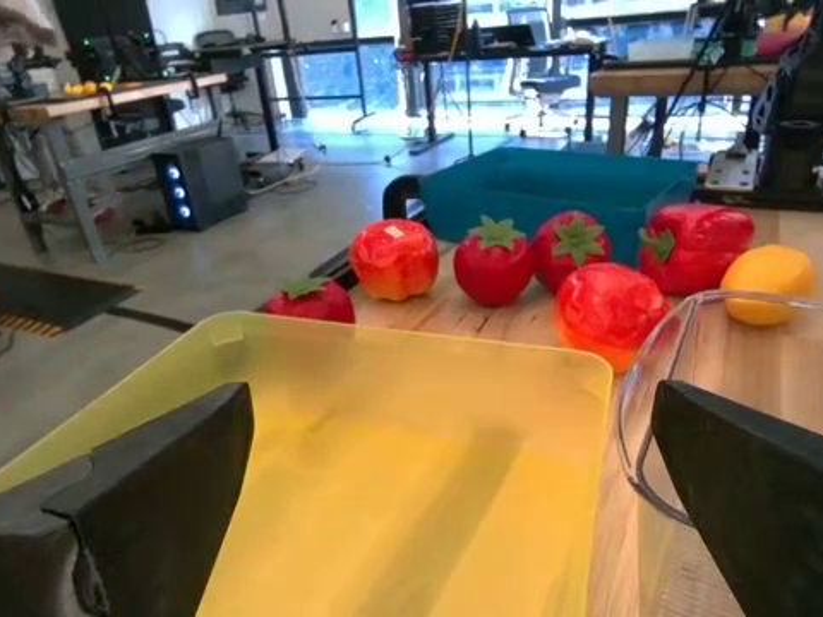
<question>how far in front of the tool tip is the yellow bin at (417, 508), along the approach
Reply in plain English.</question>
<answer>The gripper's remaining advance to be level with the yellow bin at (417, 508) is 14.5 centimetres.</answer>
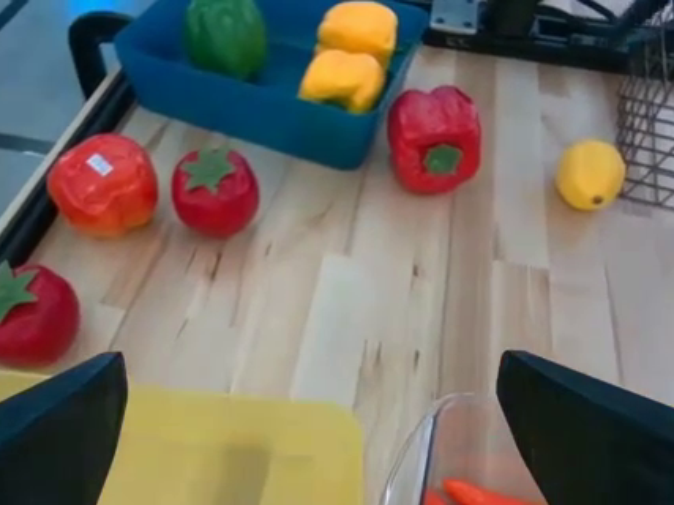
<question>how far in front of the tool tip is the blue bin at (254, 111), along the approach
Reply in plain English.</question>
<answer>The gripper's remaining advance to be level with the blue bin at (254, 111) is 36.8 centimetres.</answer>
